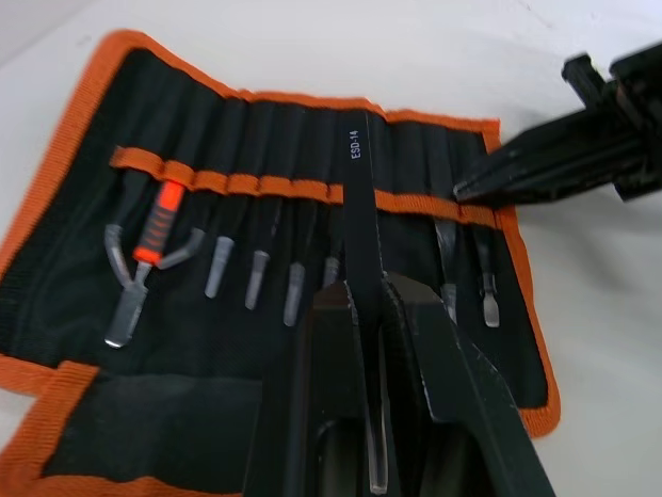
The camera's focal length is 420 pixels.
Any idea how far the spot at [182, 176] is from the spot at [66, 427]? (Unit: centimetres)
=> 10.3 cm
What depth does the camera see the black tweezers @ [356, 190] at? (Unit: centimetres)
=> 11.4 cm
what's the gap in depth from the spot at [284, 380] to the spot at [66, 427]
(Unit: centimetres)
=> 6.1 cm
